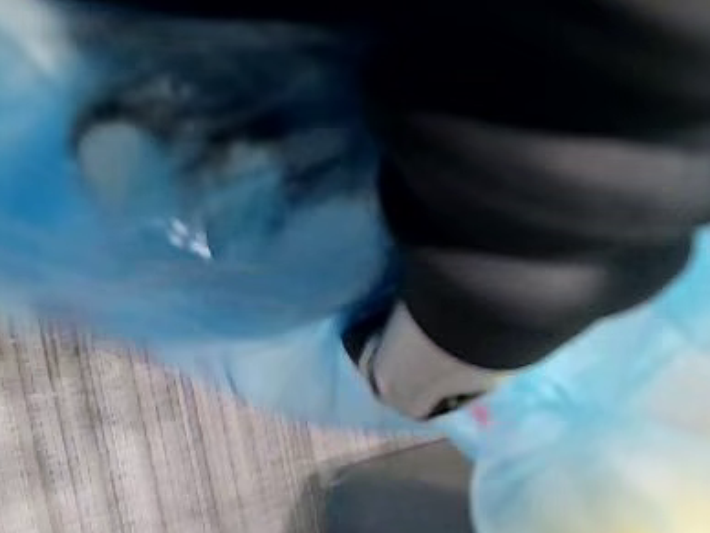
Can you estimate how far the surface at (x=165, y=427) is from the surface at (x=218, y=464)?
1. 220 millimeters
2. 69 millimeters
3. 123 millimeters
2
need distance the surface at (x=304, y=44) to the surface at (x=90, y=464)
1. 270 millimeters
2. 1070 millimeters
3. 2130 millimeters
4. 537 millimeters
4
Quick one: depth of the surface at (x=165, y=427)?
1. 1097 millimeters
2. 537 millimeters
2
What's the camera's distance to the surface at (x=141, y=30)?
1. 74 millimeters
2. 107 millimeters
3. 36 millimeters
4. 52 millimeters
1
Tell me the distance from the viewpoint to the surface at (x=90, y=464).
1. 499 millimeters
2. 1030 millimeters
3. 242 millimeters
1
whether the surface at (x=255, y=184) is farther from the viewer than the surface at (x=218, y=464)
1. No
2. Yes
1
In this picture, how far from the camera is the surface at (x=432, y=354)?
1. 84 millimeters
2. 45 millimeters
3. 156 millimeters
1
Let me know the depth of the surface at (x=304, y=44).
1. 74 millimeters
2. 127 millimeters
1
